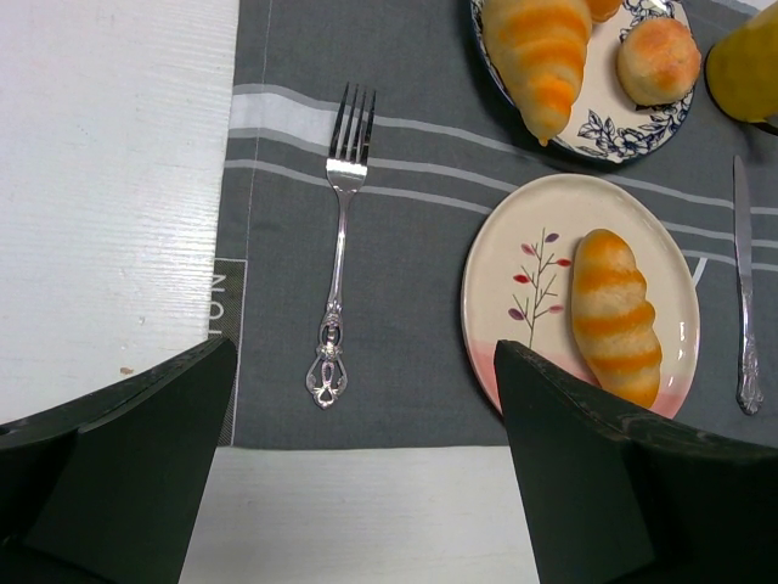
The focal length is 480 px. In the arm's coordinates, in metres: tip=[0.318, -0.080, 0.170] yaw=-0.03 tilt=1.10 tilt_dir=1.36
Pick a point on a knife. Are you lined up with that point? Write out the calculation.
Knife: at (749, 394)
Where the gripper would land, going straight down: (290, 367)
Error right in the image ≈ 0.387 m
Error up in the image ≈ -0.017 m
Image right, in the arm's axes = (cos(yaw), sin(yaw)) = (cos(-0.03), sin(-0.03)) = (1.000, -0.030)
Image up, in the arm's axes = (-sin(yaw), cos(yaw)) = (0.030, 1.000)
Move = error right × image right + error up × image up = 0.387 × (1.000, -0.030) + (-0.017) × (0.030, 1.000) = (0.386, -0.029) m
Target = tip + move = (0.318, -0.080) + (0.386, -0.029) = (0.704, -0.109) m
Distance to move = √(0.386² + (-0.029)²) = 0.387 m
Lined up (within 0.02 m)? 0.387 ≥ 0.02, so no
